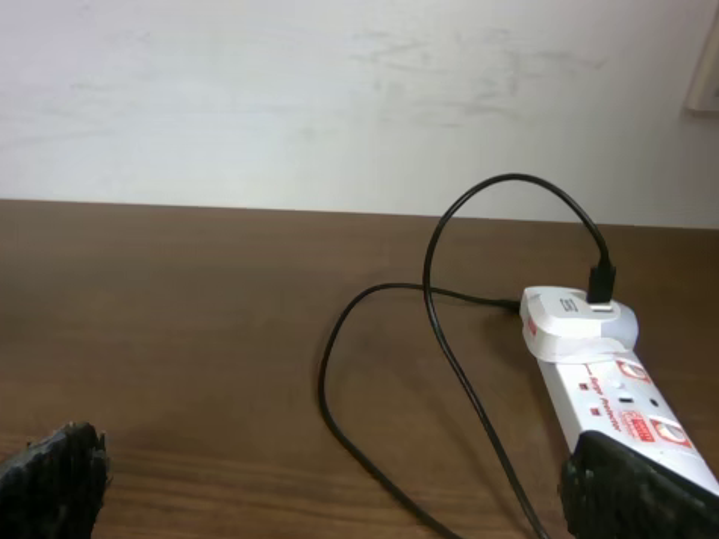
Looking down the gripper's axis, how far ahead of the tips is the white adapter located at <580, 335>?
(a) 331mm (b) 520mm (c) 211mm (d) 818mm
c
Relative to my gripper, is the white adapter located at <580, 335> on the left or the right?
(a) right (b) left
a
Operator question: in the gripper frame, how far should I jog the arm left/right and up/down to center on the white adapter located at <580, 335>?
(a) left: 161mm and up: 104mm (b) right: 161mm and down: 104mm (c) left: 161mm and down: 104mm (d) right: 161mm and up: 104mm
b
